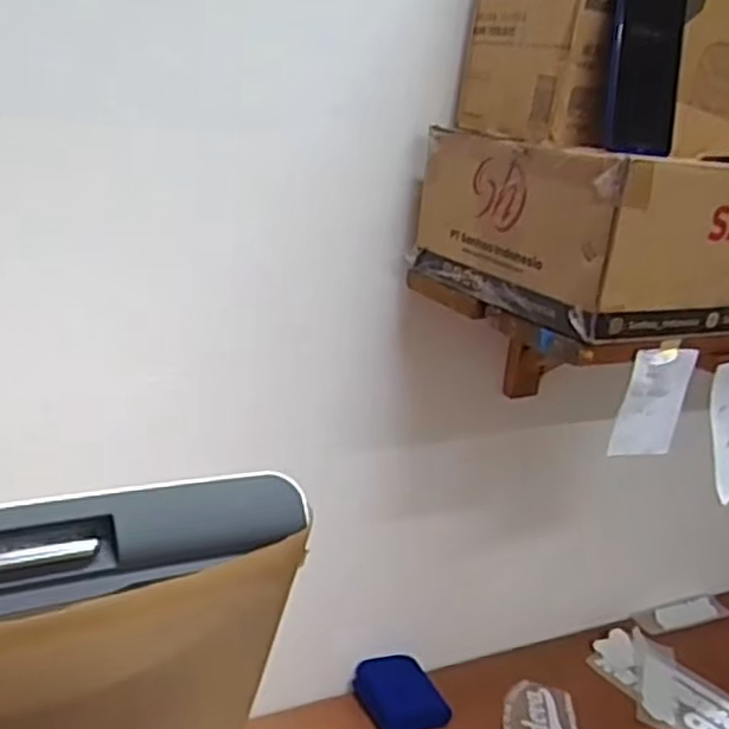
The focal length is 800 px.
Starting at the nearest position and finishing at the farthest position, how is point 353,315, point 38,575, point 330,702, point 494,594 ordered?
point 38,575
point 353,315
point 330,702
point 494,594

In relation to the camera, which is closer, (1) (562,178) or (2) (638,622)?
(1) (562,178)

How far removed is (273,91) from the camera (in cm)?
89.9

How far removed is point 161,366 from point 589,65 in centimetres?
60.5

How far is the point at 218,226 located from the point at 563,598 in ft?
2.757

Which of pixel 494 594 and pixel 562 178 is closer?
pixel 562 178

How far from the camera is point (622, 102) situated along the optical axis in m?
0.721

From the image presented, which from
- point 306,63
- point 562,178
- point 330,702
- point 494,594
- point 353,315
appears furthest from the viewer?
point 494,594

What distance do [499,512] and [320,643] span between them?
0.362 m

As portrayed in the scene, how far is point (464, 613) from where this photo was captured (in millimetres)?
1254

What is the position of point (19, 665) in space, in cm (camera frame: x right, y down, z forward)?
(-22.6, 19.7, 50.7)

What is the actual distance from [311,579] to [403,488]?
0.645 feet

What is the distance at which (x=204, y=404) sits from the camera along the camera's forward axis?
3.375 ft

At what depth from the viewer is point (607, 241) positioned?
0.659 m

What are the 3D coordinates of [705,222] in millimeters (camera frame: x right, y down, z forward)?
(289, -120, 694)

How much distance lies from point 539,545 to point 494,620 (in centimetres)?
14.6

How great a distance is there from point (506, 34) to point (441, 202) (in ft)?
0.559

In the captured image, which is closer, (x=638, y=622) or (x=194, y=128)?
(x=194, y=128)

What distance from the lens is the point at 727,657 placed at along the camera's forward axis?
1.337 metres

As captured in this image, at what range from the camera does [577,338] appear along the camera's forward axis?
69.1 centimetres

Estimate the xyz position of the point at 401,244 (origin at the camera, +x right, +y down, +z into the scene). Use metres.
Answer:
(0.043, -0.141, 0.952)

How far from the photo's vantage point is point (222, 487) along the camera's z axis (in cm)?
57.6

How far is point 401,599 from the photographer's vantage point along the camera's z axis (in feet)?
3.948
